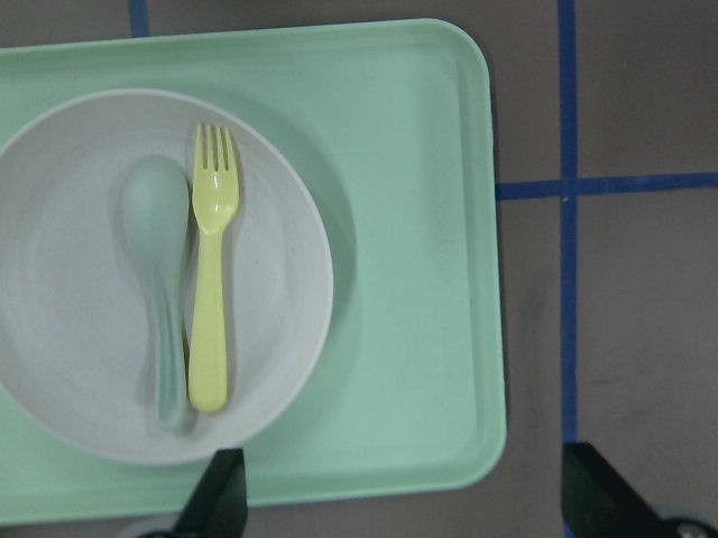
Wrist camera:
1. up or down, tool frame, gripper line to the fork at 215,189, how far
A correction of 0.088m up.
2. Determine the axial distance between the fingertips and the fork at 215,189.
The fork at 215,189 is 0.134m ahead.
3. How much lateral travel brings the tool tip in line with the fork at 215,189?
From here, 0.093m left.
